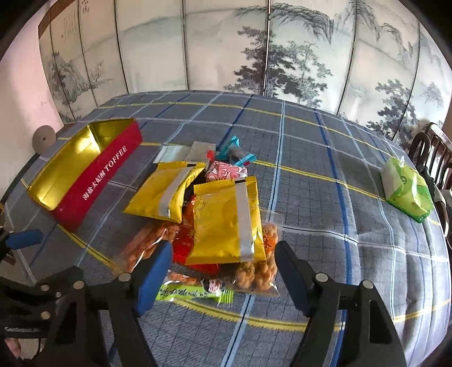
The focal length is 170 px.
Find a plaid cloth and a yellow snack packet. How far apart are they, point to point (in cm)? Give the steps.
Plaid cloth: pixel (316, 168), depth: about 26.3 cm
Yellow snack packet: pixel (226, 214), depth: about 16.7 cm
Difference in the image plane: about 16.8 cm
Depth difference = 26.3 - 16.7 = 9.6 cm
Distance = sqrt(difference in the image plane^2 + depth difference^2) = sqrt(16.8^2 + 9.6^2) = 19.3 cm
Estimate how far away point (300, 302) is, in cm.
6.4
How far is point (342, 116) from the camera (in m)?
0.834
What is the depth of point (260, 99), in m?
0.476
